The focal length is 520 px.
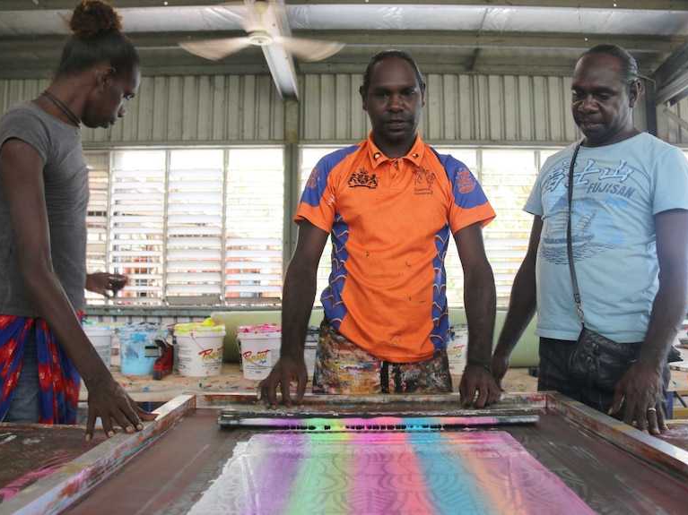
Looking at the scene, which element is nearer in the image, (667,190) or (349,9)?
(667,190)

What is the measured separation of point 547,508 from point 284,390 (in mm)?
714

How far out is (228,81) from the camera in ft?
19.1

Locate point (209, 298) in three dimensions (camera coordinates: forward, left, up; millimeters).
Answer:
(5543, 1437, -441)

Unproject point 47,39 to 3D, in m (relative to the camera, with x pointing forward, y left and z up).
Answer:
(5.48, 3.12, 2.29)

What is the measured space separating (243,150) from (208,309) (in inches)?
69.7

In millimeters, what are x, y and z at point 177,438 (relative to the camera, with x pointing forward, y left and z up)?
(1043, 335, -364)

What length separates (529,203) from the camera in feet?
5.72

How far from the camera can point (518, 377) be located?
2823 mm

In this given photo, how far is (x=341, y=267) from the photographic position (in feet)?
4.94

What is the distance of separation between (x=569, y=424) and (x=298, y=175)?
187 inches

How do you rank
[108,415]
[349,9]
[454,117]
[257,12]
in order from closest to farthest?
[108,415] < [257,12] < [349,9] < [454,117]

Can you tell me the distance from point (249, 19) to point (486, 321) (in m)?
3.37

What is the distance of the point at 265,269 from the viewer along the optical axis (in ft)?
18.3

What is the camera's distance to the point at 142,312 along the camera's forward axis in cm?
542

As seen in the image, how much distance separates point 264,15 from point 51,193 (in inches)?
116

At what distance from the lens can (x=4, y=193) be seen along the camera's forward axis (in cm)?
125

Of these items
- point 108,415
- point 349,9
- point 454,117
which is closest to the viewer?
point 108,415

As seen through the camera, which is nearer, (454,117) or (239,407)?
(239,407)

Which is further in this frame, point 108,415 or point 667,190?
point 667,190

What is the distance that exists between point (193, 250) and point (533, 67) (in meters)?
4.27

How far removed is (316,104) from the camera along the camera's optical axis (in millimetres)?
5690

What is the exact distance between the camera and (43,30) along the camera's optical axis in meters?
5.37
